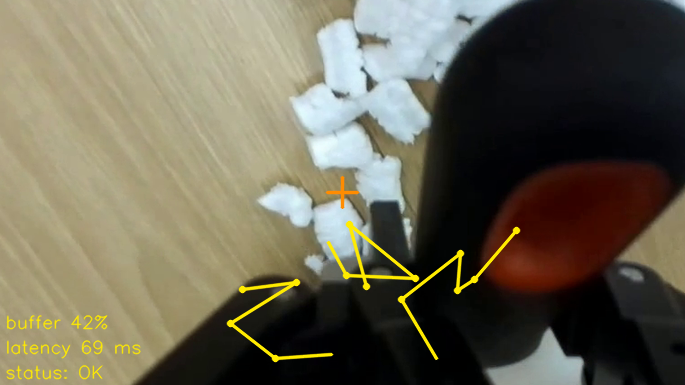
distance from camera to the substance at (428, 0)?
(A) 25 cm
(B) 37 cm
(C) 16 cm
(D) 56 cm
(A) 25 cm
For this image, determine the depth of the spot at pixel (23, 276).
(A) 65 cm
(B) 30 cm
(B) 30 cm
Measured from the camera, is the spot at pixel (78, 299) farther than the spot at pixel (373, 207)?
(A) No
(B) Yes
(B) Yes
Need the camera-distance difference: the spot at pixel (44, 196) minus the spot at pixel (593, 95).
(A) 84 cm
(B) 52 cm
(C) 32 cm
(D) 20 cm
(D) 20 cm
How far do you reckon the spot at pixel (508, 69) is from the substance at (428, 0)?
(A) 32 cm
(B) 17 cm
(B) 17 cm
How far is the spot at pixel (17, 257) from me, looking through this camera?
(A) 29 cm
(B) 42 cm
(A) 29 cm
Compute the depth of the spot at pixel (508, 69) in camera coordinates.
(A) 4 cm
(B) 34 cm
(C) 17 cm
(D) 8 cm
(D) 8 cm
